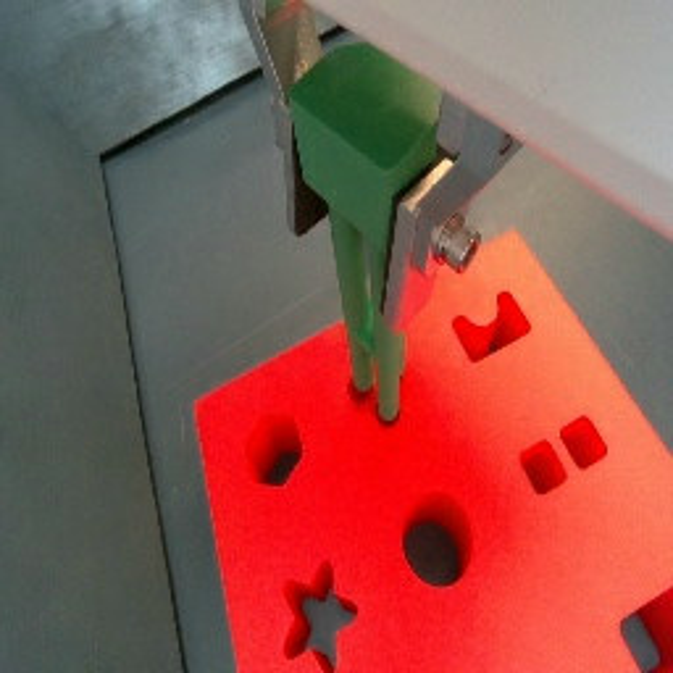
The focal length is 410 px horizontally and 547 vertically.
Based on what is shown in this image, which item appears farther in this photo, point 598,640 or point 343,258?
point 598,640

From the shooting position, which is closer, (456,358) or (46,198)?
(456,358)

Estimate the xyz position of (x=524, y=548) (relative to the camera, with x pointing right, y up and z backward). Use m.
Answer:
(0.095, -0.076, -0.199)

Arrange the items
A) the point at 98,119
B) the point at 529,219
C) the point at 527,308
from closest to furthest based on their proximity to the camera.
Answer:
the point at 527,308, the point at 529,219, the point at 98,119

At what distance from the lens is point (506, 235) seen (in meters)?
0.277

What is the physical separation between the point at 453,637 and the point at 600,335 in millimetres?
202

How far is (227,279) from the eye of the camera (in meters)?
0.361

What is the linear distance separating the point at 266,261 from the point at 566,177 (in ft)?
0.879

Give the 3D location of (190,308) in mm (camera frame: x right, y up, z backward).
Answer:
(-118, 20, -353)

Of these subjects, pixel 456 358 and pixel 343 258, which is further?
pixel 456 358

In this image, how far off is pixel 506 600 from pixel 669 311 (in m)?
0.219

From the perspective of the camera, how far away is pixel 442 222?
0.116 m

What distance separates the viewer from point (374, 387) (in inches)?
9.60

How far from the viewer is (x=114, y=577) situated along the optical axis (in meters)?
0.238

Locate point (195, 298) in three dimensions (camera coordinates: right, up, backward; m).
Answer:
(-0.115, 0.027, -0.356)

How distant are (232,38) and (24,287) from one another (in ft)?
0.986

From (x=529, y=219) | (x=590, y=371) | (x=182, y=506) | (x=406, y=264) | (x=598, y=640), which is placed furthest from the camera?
(x=529, y=219)

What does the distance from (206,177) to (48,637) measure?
32.1 centimetres

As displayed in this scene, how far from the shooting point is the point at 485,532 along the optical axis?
204 millimetres

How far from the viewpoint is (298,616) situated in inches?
8.44

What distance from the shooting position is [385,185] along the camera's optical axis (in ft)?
0.390

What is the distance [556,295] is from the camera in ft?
0.829

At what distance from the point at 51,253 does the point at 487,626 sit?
0.366 meters
